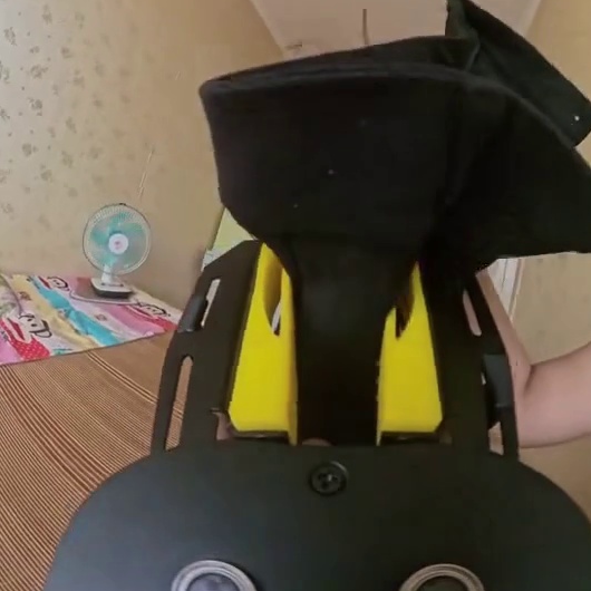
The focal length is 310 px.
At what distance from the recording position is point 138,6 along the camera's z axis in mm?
1231

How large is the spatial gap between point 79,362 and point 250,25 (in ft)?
9.027

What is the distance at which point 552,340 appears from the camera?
1056mm

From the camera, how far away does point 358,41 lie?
2229 mm

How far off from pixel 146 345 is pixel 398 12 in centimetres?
288.7

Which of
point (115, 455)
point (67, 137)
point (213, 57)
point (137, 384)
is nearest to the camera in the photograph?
point (115, 455)

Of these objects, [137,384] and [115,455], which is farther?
[137,384]

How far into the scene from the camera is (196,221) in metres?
2.429

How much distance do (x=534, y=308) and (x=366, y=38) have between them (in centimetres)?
267.5

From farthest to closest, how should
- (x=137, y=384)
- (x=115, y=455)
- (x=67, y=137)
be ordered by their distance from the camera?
(x=67, y=137) → (x=137, y=384) → (x=115, y=455)

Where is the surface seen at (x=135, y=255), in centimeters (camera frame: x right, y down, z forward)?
(-87.6, -18.2, 160.4)

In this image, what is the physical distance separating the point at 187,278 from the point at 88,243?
1101 millimetres

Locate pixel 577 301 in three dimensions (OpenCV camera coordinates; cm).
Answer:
(106.1, 7.9, 89.3)

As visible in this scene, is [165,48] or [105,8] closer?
[105,8]

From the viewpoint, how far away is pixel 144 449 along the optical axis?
0.671 metres

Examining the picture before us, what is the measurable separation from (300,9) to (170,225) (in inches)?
84.95

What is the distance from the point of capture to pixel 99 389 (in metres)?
0.836

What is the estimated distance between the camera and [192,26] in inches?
63.56

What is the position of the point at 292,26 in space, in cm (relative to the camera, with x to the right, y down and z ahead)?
(-11.9, -247.1, 222.1)

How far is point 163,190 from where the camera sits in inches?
79.59

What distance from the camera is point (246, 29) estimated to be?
2.018m

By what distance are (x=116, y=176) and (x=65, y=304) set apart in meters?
0.847
